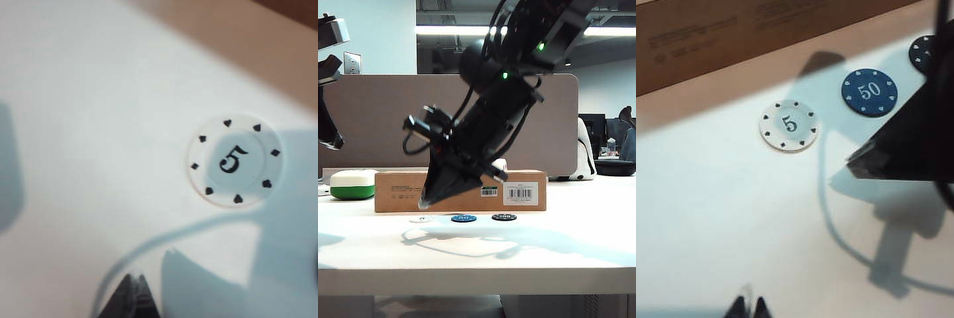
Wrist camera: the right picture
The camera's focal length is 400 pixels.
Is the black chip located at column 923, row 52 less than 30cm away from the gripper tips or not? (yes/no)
Yes

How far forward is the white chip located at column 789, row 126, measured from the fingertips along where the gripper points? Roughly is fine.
17cm

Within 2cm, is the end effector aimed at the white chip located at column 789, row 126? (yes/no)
No

